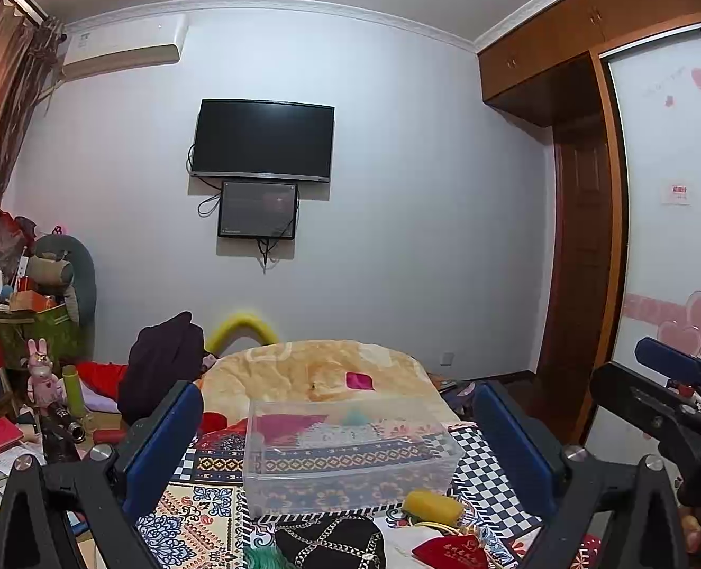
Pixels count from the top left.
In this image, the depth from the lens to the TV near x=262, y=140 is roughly 1534mm.
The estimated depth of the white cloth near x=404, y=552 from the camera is 219mm.
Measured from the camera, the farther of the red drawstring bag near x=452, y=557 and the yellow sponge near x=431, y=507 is the yellow sponge.
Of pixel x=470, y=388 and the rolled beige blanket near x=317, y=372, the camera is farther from pixel x=470, y=388.
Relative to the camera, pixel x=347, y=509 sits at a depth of 321mm.
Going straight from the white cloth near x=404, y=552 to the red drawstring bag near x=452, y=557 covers 45mm.
